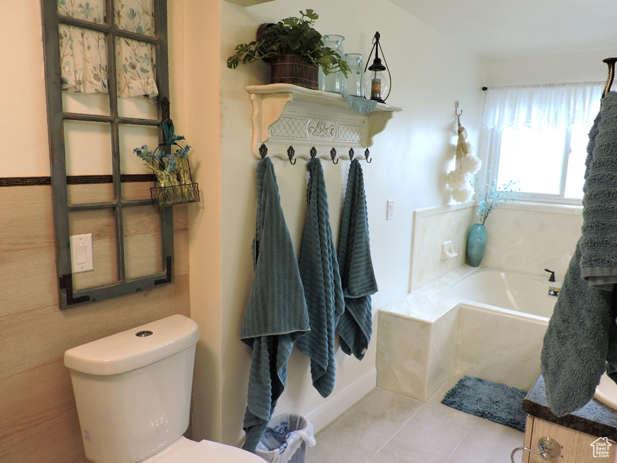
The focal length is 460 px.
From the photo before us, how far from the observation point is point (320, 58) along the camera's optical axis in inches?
65.3

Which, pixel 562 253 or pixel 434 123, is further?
pixel 562 253

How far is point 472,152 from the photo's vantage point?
10.9 feet

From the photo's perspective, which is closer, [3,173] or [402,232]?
[3,173]

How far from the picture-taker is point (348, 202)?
2.22 m

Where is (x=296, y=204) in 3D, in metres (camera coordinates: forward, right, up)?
(1.95, -0.05, 0.12)

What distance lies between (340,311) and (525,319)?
1321 millimetres

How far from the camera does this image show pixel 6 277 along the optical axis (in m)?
1.25

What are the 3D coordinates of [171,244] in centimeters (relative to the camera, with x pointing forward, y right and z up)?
(166, -49, -5)

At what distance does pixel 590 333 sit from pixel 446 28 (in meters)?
2.48

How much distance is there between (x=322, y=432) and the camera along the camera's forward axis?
90.6 inches

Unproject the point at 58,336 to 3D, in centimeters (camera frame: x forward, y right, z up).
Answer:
(138, -75, -31)

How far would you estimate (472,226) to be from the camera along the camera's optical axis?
3.94 metres

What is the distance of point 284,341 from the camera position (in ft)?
5.69

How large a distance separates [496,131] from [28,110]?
3561 mm

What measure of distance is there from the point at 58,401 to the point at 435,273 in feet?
8.67

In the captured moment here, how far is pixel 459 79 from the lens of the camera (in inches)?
131

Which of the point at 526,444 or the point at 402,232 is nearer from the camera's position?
the point at 526,444

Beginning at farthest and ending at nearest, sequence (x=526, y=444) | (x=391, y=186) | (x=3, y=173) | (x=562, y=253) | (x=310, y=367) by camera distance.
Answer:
(x=562, y=253), (x=391, y=186), (x=310, y=367), (x=526, y=444), (x=3, y=173)

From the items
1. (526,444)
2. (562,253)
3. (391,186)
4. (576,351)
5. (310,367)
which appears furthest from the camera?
(562,253)

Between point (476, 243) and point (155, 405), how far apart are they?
10.1ft

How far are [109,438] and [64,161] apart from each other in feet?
2.67

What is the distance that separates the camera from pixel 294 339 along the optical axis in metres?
1.77
